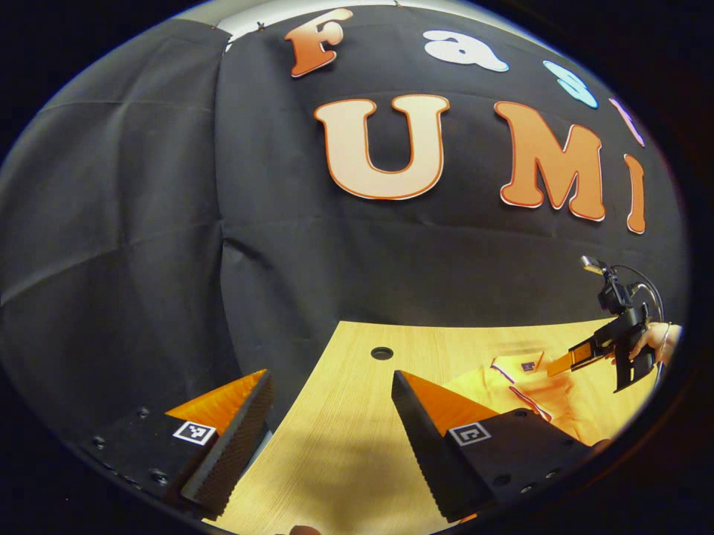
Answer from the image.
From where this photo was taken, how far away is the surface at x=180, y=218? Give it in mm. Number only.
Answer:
427
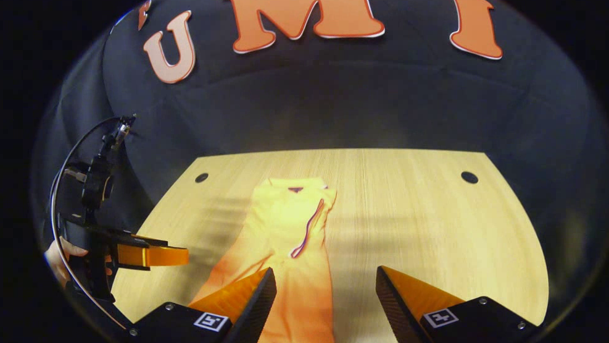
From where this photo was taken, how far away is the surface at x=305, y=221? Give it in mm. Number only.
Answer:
416
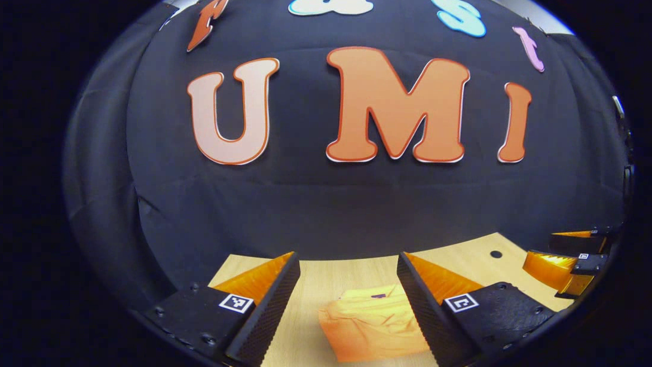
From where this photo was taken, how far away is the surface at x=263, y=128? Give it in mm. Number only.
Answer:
446
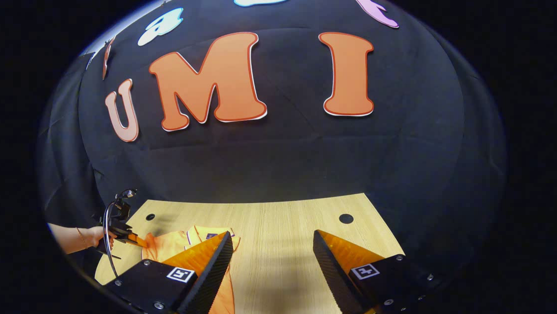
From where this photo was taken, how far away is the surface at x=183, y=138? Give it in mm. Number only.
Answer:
463
